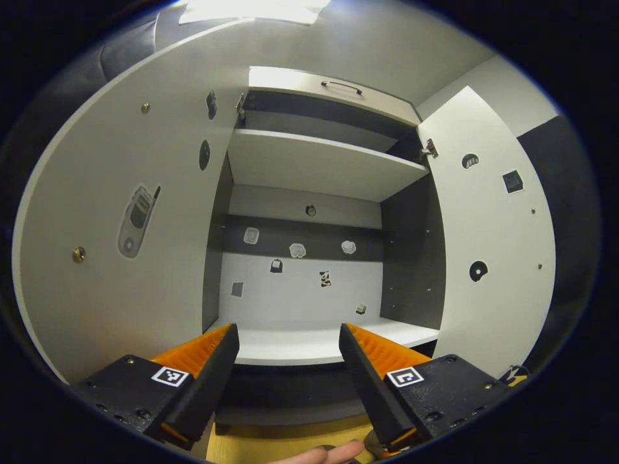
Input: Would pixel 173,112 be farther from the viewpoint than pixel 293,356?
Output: no
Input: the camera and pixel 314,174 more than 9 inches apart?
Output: yes
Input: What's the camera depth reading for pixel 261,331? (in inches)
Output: 16.1 inches
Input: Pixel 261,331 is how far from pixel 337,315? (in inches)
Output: 9.4 inches
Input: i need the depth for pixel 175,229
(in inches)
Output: 5.9 inches
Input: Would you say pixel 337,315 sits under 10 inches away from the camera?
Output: no
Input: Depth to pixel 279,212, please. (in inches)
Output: 22.5 inches
